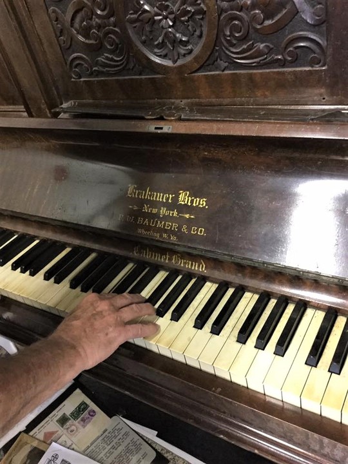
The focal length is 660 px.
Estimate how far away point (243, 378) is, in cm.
87.5
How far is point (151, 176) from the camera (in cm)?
103.3
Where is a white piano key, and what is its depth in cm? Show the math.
Pixel: (299, 365)
Endpoints: (288, 402), (319, 310)
Span in pixels = √((319 − 288)² + (402 − 310)²) = 97 px
True span ≈ 12.5 cm
Depth = focal length × true span ÷ span in pixels = 660 × 12.5 ÷ 97 = 85.1 cm
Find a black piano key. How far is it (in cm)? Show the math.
Pixel: (321, 338)
Endpoints: (310, 365), (333, 309)
Span in pixels = √((333 − 310)² + (365 − 309)²) = 61 px
True span ≈ 8.0 cm
Depth = focal length × true span ÷ span in pixels = 660 × 8.0 ÷ 61 = 86.6 cm
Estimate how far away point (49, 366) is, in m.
0.89
